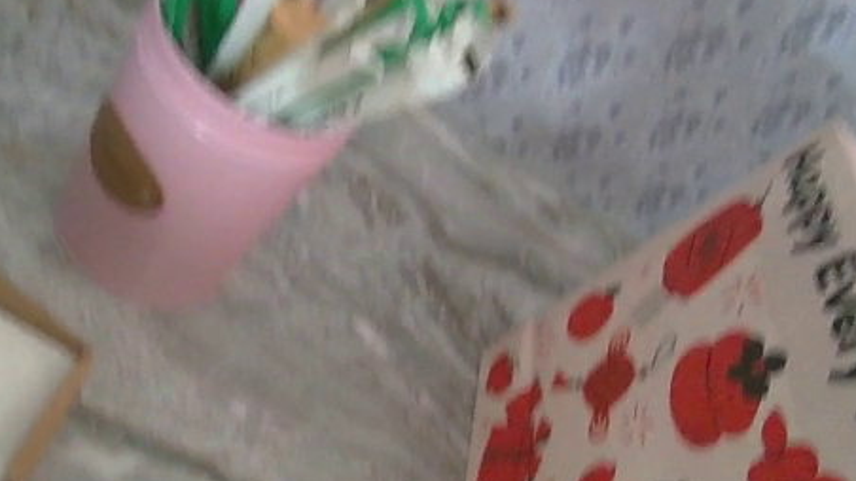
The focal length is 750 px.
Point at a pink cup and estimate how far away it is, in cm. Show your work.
Pixel: (160, 237)
Edges: (97, 119), (261, 234)
Size in the image = √((261 - 97)² + (234 - 119)²) = 200 px
True size ≈ 9.3 cm
Distance = focal length × true size / size in the image = 750 × 9.3 / 200 = 34.9 cm
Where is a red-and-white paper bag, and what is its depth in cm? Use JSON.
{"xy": [728, 389], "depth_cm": 32.3}
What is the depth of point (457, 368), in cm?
51.7
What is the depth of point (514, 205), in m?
0.65
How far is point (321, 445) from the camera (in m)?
0.43
